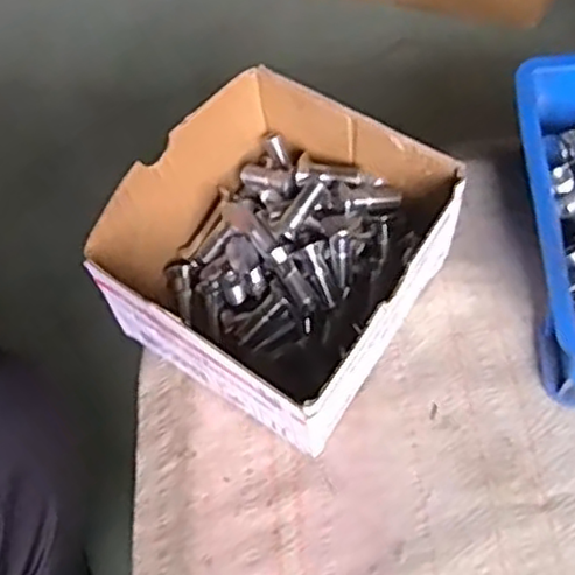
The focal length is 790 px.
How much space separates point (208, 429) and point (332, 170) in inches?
5.94

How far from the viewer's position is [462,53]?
906mm

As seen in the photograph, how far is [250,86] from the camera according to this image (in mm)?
419

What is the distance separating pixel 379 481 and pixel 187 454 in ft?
0.318

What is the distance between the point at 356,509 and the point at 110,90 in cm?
74.3

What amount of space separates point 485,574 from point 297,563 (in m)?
0.087

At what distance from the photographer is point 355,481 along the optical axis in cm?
39.7

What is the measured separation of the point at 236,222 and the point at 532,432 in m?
0.185

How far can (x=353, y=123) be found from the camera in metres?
0.404

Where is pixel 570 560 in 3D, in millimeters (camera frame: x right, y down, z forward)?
(130, 124, 372)

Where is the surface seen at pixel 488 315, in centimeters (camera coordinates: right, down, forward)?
(11.0, 1.4, 43.5)

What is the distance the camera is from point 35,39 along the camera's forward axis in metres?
1.056

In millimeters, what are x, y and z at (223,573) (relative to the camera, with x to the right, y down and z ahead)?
(-29, 132, 381)

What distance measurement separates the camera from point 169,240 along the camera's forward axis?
43.9cm

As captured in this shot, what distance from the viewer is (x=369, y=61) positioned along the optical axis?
36.90 inches

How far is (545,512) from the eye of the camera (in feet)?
1.252

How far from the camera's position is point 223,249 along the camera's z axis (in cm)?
42.7

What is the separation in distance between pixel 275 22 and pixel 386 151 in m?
0.637
